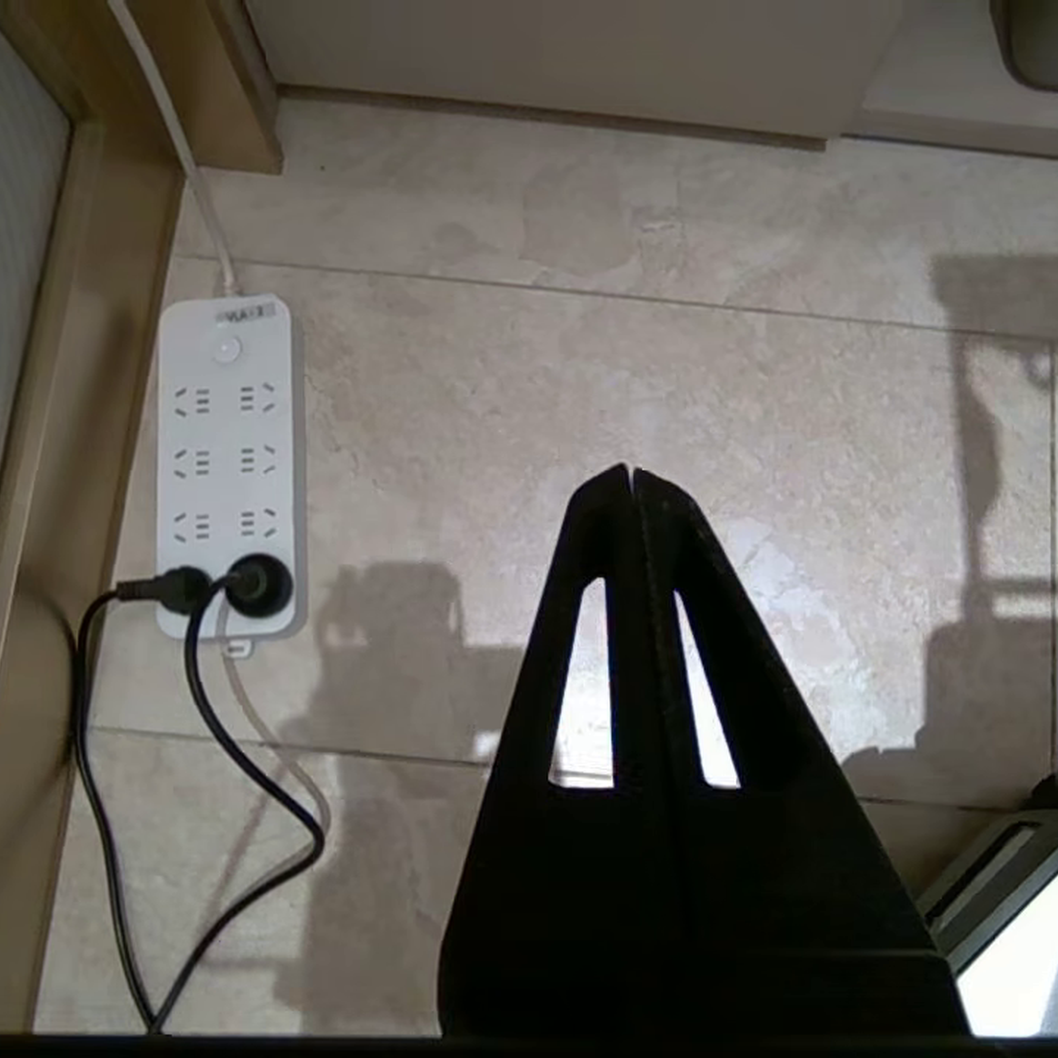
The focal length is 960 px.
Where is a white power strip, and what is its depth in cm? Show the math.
Pixel: (231, 497)
Edge pixels: (226, 299), (231, 640)
Size in the image = sqrt((231 - 226)^2 + (640 - 299)^2) = 341 px
True size: about 22.5 cm
Distance from the camera = focal length * true size / size in the image = 960 * 22.5 / 341 = 63.3 cm
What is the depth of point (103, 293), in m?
0.593
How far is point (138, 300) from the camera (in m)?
0.638
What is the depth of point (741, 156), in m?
0.693
